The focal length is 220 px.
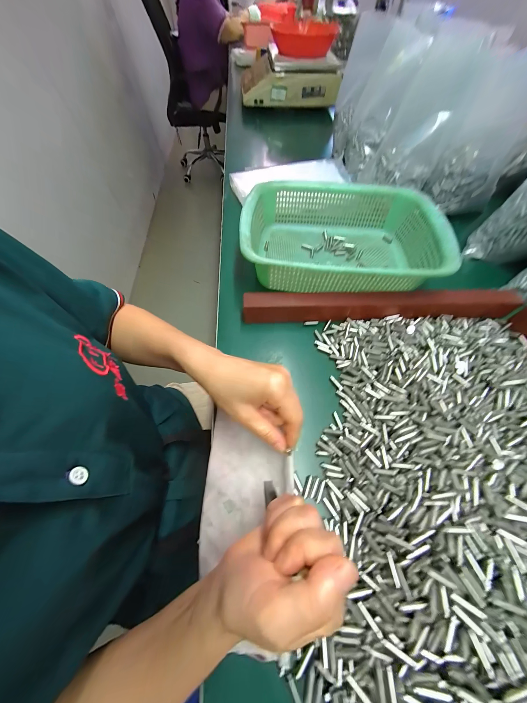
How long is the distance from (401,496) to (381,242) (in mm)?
417

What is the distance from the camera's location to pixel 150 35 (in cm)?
122.5

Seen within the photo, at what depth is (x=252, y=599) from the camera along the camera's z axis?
0.124 meters

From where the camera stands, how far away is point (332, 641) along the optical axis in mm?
173

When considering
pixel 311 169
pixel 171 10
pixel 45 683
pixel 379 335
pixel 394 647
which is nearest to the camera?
pixel 45 683

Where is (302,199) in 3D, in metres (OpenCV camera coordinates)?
(0.072, -0.278, 0.411)

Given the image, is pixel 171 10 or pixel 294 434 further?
pixel 171 10

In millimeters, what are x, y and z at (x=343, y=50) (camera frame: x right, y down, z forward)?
(368, -1383, 1035)

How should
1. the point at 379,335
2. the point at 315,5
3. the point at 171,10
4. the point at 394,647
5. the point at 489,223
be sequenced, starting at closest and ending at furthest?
1. the point at 394,647
2. the point at 379,335
3. the point at 489,223
4. the point at 315,5
5. the point at 171,10

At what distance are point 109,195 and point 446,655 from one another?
1.830 meters

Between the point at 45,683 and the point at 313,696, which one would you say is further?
the point at 313,696

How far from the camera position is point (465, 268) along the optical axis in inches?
16.77

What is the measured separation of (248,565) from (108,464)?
118 millimetres

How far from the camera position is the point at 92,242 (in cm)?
140.8

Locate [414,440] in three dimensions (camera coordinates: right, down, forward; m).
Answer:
(0.153, 0.090, 0.228)

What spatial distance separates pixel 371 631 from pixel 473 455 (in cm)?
17.4

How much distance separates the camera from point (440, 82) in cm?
37.1

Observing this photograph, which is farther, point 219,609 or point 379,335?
point 379,335

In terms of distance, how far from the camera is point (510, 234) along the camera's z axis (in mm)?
371

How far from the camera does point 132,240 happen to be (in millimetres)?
1427

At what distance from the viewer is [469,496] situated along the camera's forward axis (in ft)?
0.665

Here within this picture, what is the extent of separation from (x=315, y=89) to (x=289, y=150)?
0.179m
